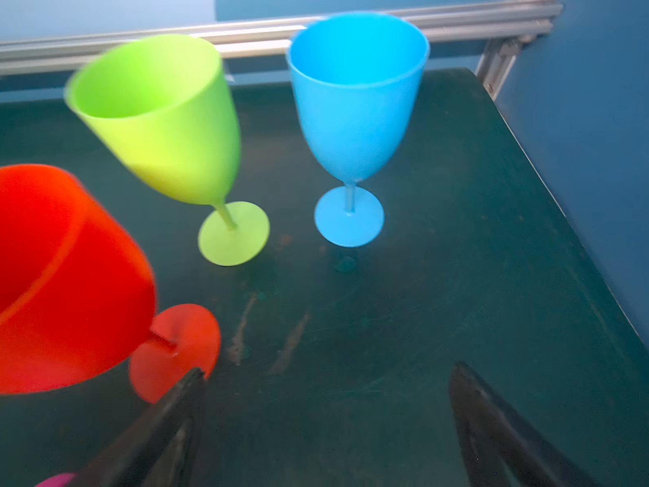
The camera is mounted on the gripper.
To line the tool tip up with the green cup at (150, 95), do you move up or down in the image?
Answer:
up
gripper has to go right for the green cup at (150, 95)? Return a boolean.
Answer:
false
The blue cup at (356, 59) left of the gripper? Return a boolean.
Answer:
false
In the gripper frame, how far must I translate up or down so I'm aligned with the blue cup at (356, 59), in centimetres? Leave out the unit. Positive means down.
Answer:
-9.7
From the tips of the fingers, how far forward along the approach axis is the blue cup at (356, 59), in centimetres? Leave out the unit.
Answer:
17.4
